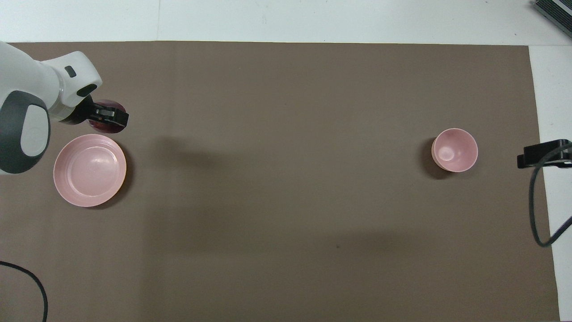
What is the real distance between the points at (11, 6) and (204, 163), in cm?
78.7
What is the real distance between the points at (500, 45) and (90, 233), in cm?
131.1
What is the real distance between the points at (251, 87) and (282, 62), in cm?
12.1
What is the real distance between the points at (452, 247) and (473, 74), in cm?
51.7
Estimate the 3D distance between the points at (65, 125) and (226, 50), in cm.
51.9
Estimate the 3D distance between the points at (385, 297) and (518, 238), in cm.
41.0
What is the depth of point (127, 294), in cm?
81.6
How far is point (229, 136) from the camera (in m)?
0.889
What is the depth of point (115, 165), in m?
0.860
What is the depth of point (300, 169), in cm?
87.8
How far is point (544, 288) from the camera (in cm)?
84.3
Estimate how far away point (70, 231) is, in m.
0.841
